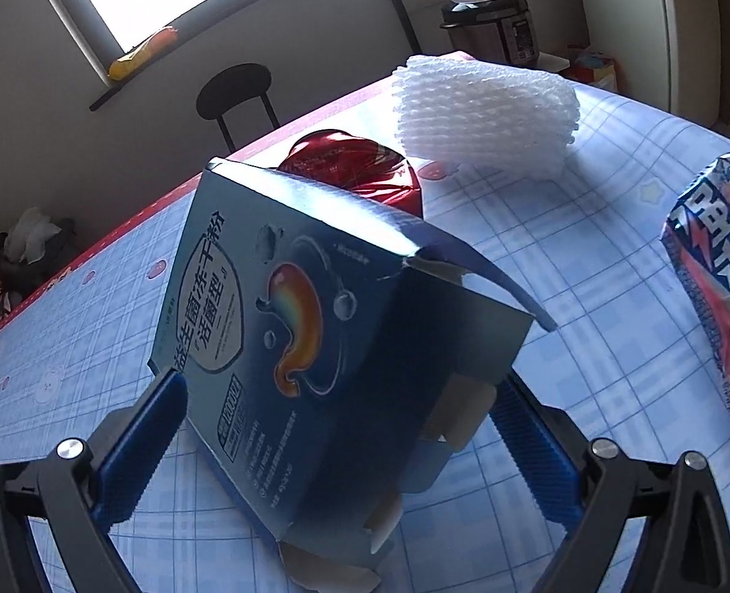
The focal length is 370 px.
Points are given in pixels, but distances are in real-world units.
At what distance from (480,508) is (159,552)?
0.529 feet

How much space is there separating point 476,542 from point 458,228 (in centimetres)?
15.9

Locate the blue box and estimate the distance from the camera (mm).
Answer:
(332, 315), 102 mm

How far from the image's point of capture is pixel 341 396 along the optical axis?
98mm

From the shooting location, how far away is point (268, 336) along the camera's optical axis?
0.395 feet

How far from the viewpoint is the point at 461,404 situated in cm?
9.3

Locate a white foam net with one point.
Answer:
(484, 115)

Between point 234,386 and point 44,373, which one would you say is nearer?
point 234,386

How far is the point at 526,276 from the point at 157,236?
0.376 meters

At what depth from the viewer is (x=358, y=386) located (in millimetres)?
96

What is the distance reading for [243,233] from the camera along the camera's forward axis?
0.134 m

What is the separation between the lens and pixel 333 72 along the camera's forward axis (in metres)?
1.083

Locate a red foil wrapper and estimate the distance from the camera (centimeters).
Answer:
(356, 169), 21.0 centimeters

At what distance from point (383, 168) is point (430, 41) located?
4.054ft

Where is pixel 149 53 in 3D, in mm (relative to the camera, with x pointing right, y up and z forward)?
(-645, 728, 813)

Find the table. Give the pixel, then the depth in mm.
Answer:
(611,194), 171 mm

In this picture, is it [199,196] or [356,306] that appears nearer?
[356,306]

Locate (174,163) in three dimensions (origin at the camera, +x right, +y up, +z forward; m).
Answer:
(-0.644, 0.445, 1.093)

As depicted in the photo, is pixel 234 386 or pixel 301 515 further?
pixel 234 386

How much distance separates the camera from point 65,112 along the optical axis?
0.818 meters

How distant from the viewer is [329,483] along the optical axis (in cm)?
10.2
